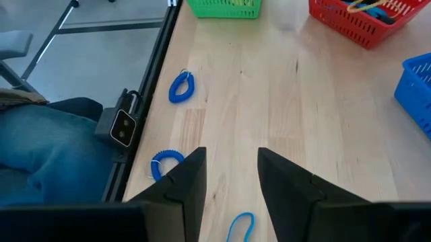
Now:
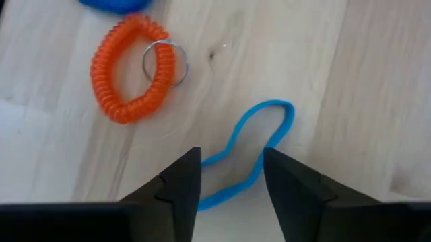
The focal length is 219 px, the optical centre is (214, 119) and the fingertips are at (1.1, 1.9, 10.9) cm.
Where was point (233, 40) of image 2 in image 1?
[222, 187]
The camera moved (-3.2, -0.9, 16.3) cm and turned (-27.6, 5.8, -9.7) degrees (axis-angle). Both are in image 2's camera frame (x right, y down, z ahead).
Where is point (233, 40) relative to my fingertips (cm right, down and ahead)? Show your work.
Same point in image 1: (222, 187)
Lens distortion: small
Corrected for the turn = (222, 187) rotated by (27.6, -5.8, 9.7) degrees = (197, 78)
Disparity in y = 78 − 40 = 38 px
Pixels from centre = 78 − 119 = -41 px
Depth = (focal length × move down − pixels from centre × move ahead) / disparity = (219 × (-0.9) − (-41) × 16.3) / 38 = (-197.1 − (-668.3)) / 38 = 471.2 / 38 = 12.4 cm
Right of the camera = (x − centre x) × depth / focal length = (233 − 214) × 12.4 / 219 = 1.1 cm
Down from the camera = (y − centre y) × depth / focal length = (40 − 119) × 12.4 / 219 = -4.5 cm
From the fingertips = (right, down, depth) − fingertips = (1.1, -4.5, 12.4) − (1.1, 1.9, 10.9) = (0.0, -6.4, 1.5) cm
Would closing now pinch that exact spot? no
